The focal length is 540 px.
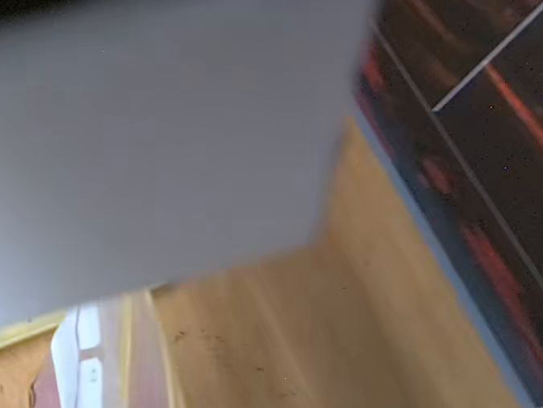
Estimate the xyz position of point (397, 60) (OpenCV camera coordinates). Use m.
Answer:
(0.099, -0.115, 0.540)

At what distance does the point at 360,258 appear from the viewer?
45.5 centimetres

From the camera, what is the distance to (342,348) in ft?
1.32

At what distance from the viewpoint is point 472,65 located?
493 millimetres

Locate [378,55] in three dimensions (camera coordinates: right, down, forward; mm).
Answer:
(86, -123, 554)

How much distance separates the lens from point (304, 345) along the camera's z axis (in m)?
0.39

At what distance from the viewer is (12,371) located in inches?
10.66

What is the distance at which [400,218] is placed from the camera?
0.50 m

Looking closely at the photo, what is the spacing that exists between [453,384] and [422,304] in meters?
0.06

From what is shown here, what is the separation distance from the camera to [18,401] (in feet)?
0.87

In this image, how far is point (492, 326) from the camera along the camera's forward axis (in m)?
0.50

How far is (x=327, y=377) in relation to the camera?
0.38 metres

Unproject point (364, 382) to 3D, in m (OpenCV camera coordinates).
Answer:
(0.057, 0.112, 0.397)
